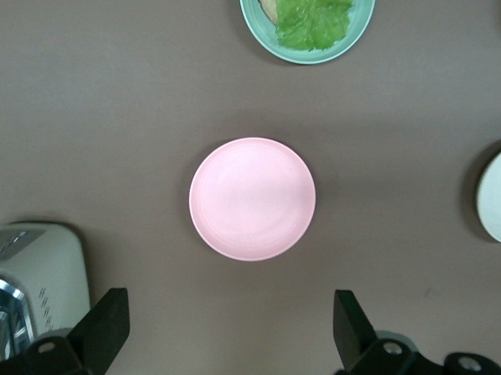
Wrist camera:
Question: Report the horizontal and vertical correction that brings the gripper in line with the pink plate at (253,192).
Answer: 0.010 m right / 0.005 m up

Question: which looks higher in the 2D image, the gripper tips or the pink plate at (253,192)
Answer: the pink plate at (253,192)

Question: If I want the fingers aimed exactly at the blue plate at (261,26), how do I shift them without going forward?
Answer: 0.022 m right / 0.255 m up

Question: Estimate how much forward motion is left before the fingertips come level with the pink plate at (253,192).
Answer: 0.406 m

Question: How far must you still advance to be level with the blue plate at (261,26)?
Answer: 0.369 m

